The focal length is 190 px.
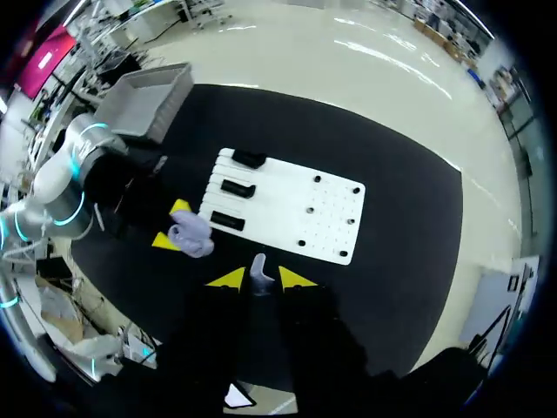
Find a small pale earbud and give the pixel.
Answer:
(258, 270)

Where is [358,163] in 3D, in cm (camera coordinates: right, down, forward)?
(18.5, -8.2, 34.1)

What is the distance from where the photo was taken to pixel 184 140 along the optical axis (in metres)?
0.38

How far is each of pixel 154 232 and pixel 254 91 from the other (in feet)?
1.26

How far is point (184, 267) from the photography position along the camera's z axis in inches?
12.57

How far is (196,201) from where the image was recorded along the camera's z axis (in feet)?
1.13

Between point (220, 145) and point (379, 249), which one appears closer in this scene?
point (379, 249)

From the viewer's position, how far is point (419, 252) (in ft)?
0.96

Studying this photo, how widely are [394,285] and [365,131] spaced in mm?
342

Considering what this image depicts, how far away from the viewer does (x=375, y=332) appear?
10.52 inches

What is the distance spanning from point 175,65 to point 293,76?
0.35 meters

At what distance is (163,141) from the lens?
1.247 ft

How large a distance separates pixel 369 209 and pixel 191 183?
0.36 metres

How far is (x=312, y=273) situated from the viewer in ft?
1.00

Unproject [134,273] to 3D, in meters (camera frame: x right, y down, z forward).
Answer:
(-0.308, 0.161, 0.320)

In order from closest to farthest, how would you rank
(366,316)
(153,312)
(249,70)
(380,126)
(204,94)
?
(366,316), (153,312), (380,126), (204,94), (249,70)

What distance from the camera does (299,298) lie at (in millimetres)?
86

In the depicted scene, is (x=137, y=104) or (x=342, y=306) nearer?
(x=342, y=306)
